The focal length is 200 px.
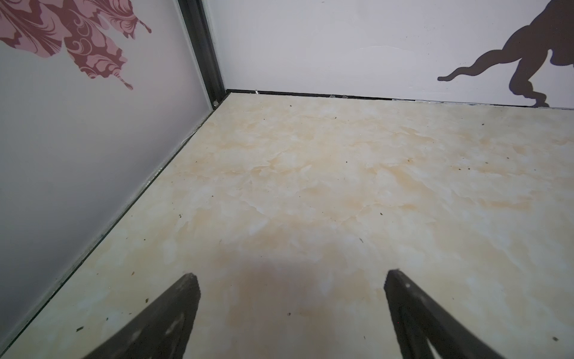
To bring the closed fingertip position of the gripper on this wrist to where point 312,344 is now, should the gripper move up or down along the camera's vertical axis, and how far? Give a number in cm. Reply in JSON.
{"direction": "down", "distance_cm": 6.5}

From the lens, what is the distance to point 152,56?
1.037 ft

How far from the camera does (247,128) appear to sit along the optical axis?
0.34 meters

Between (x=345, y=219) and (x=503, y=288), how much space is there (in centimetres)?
13.0

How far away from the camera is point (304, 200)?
23.0 cm

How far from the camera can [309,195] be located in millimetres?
235

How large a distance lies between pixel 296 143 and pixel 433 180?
0.593ft

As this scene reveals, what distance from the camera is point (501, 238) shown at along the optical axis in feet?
0.62

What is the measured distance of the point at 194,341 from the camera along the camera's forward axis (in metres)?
0.15

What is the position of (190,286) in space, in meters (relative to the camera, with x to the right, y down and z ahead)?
(-0.046, 0.049, 0.091)

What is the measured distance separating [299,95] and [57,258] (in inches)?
16.73

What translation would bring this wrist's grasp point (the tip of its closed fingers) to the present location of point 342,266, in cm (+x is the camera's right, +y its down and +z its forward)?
(4.7, 2.9, 8.5)

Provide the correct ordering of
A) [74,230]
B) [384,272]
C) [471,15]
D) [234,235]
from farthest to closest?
[471,15]
[74,230]
[234,235]
[384,272]

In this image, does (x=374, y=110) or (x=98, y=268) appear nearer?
(x=98, y=268)

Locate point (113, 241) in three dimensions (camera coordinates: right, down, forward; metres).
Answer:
(-0.181, 0.068, 0.205)

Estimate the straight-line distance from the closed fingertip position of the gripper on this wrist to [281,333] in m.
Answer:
0.08

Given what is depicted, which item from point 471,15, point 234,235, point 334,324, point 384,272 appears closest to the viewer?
point 334,324

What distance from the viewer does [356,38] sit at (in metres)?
0.37

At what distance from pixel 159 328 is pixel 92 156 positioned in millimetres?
276

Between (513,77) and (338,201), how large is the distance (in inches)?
16.21

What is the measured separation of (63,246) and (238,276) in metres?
0.22

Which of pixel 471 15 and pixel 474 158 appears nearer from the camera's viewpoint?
pixel 474 158

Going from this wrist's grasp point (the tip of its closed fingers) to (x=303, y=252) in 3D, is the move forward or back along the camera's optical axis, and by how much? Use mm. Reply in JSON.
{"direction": "forward", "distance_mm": 95}

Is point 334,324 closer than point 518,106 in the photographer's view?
Yes

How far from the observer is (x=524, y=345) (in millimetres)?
137

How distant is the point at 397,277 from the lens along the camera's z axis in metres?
0.09

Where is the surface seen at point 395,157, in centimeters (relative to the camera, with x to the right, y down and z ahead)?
(14.1, -1.7, 27.1)
